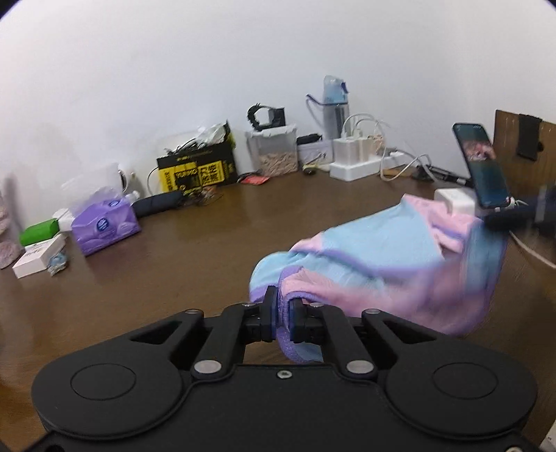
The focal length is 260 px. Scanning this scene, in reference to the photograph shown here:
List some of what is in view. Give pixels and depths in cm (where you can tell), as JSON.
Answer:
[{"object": "yellow-black box", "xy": [196, 170], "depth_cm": 56.8}, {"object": "wooden board", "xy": [508, 145]}, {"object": "brown table", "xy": [181, 264], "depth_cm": 29.9}, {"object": "water bottle", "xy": [335, 104]}, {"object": "purple tissue pack", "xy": [104, 226], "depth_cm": 37.5}, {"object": "clear container", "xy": [275, 150]}]

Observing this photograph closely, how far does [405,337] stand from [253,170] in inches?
25.26

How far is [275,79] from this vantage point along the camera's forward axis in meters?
0.61

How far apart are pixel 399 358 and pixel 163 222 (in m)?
0.47

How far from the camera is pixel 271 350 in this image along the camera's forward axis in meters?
0.18

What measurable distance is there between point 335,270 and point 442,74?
99.8 cm

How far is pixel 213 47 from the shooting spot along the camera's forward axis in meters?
0.53

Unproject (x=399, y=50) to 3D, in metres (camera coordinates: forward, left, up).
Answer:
(0.656, -0.389, 0.601)

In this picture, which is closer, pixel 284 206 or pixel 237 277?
pixel 237 277

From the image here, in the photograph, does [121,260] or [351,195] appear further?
[351,195]

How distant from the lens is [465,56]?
68.4 centimetres

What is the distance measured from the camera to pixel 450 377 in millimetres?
46

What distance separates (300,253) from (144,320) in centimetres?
16.6

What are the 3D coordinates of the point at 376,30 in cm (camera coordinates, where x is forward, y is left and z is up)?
(61.5, -29.7, 64.0)

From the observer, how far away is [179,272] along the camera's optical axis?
28.5 cm

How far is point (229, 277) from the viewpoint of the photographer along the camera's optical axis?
26.5 cm

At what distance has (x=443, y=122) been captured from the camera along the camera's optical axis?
80.4cm

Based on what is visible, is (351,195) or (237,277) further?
(351,195)
